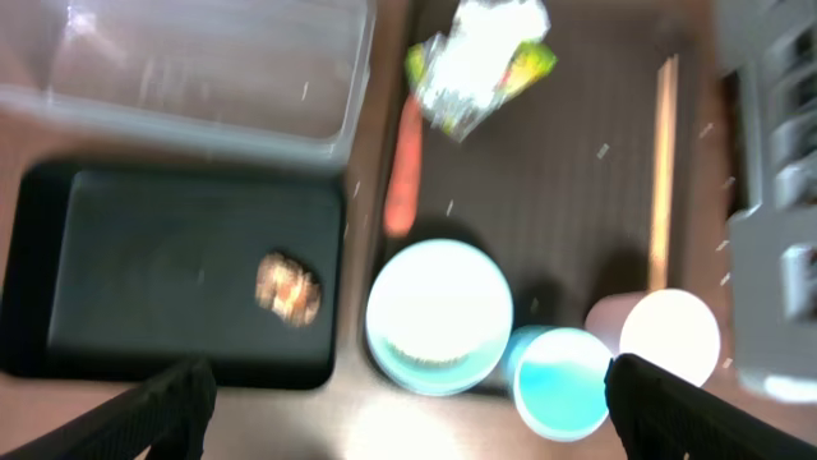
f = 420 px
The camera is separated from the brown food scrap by 36.4 centimetres.
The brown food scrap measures 5.9 centimetres across.
